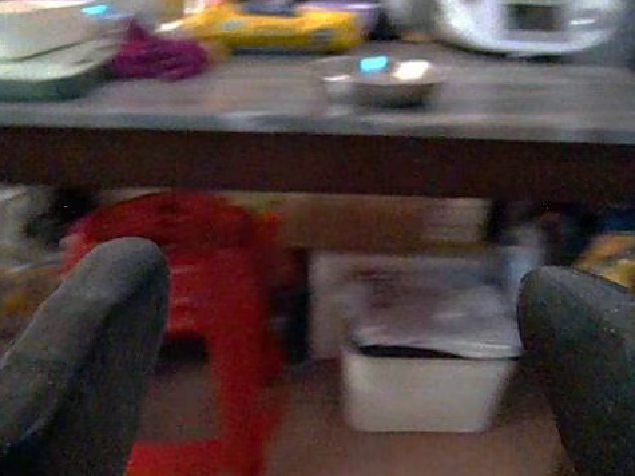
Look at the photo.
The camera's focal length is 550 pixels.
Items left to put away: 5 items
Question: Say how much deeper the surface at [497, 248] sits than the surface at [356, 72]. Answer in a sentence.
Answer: The camera's distance to the surface at [497, 248] is greater than its distance to the surface at [356, 72] by 20.7 inches.

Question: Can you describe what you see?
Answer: A blurry view of a cluttered table with a metal bowl and a yellow object on top, and a red plastic stool and a white container underneath, seen between two dark gripper fingers.

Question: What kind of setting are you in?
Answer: A cluttered indoor area

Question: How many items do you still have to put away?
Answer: 5 items

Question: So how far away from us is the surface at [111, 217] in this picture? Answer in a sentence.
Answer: The surface at [111, 217] has a depth from the camera of 34.4 inches.

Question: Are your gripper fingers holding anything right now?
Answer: No, there is nothing between the gripper fingers.

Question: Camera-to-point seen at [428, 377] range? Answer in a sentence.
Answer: Relative to the camera, the point seen at [428, 377] sits at a depth of 39.0 inches.

